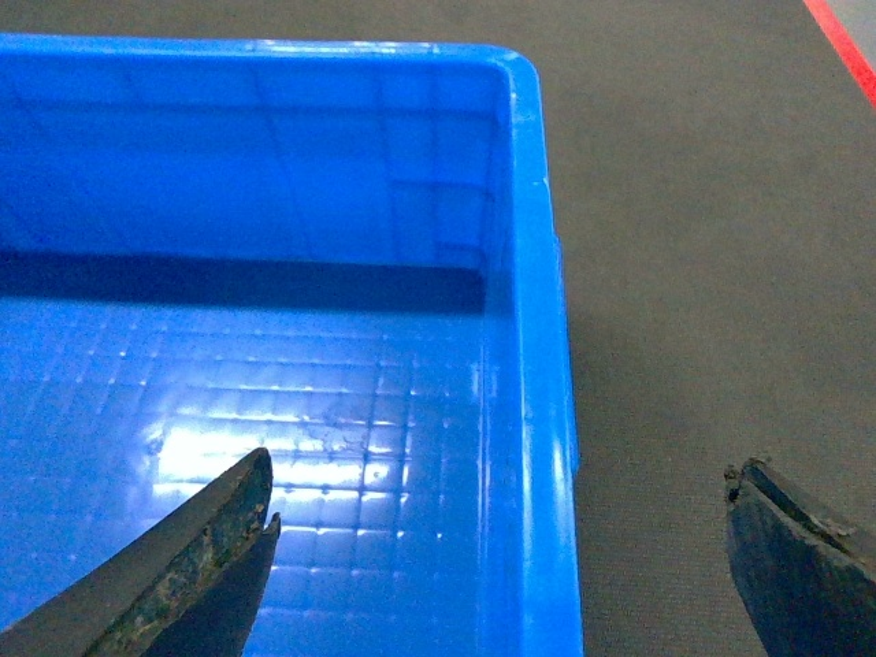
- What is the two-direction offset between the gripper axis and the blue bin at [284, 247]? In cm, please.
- 13.3 cm left; 7.1 cm down
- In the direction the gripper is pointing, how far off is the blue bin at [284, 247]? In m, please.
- 0.297 m
